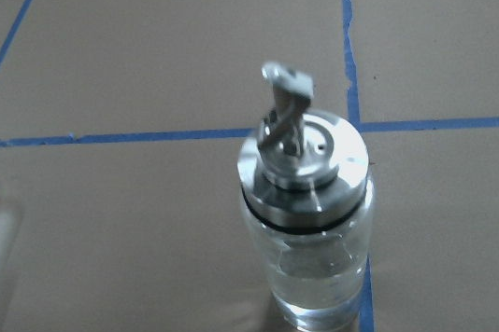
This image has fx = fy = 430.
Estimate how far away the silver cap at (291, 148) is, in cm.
17.1
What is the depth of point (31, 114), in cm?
44.7
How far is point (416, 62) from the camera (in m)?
0.40
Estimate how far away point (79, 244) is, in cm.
35.9
